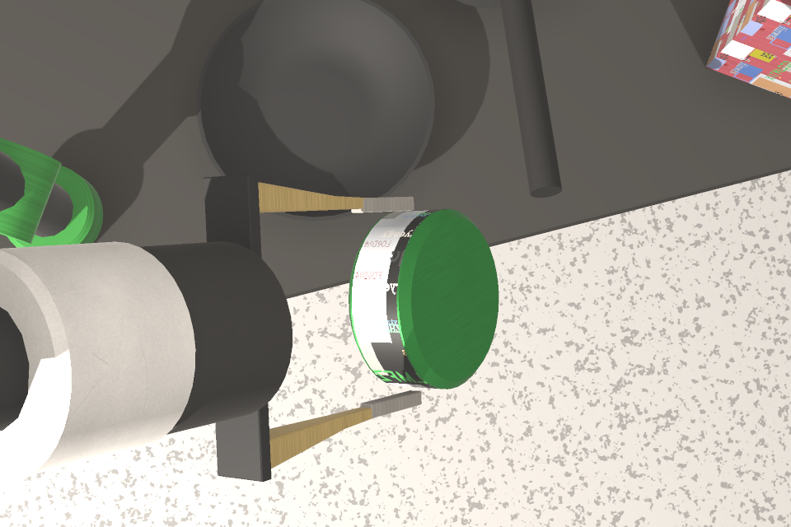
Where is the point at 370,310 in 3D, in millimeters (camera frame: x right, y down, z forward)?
(-11, 21, 535)

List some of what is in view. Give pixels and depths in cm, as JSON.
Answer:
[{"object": "can", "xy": [423, 299], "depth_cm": 53.5}]

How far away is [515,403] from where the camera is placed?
64.49 inches

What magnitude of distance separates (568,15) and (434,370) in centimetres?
47.7

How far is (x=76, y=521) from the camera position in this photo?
162.0cm

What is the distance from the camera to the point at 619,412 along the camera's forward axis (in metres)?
1.64

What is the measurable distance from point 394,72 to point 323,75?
0.06 metres

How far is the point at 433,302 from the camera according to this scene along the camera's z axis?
1.778ft

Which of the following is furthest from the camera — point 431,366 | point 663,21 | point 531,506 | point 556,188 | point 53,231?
point 531,506

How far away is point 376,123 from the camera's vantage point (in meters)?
0.92

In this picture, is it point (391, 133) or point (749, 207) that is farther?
point (749, 207)

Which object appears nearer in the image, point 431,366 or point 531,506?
point 431,366

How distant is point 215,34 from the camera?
3.058ft

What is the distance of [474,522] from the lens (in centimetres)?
162.1

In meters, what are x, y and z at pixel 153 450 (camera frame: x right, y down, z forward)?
(-0.332, 0.257, 1.630)

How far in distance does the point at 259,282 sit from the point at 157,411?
0.07 metres

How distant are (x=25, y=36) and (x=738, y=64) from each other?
0.55 meters

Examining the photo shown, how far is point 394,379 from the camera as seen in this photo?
0.55 m
